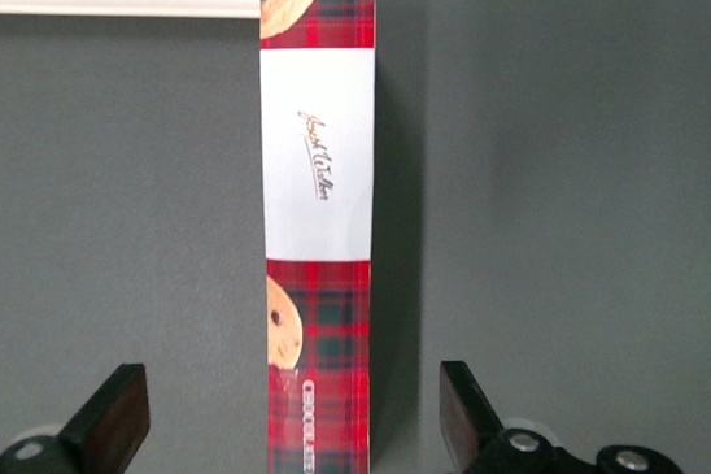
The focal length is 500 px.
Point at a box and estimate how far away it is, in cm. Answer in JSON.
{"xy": [317, 235], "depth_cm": 17.6}
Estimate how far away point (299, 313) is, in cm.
17.8
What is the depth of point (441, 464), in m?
0.27
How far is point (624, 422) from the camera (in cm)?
25.8
